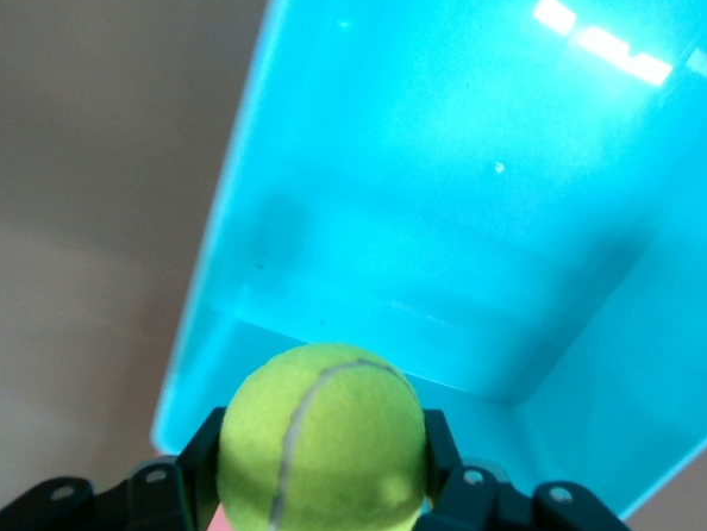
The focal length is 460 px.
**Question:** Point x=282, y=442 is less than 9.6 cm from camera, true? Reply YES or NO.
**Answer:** NO

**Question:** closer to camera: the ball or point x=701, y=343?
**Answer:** ball

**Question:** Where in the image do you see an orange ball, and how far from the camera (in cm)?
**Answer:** not found

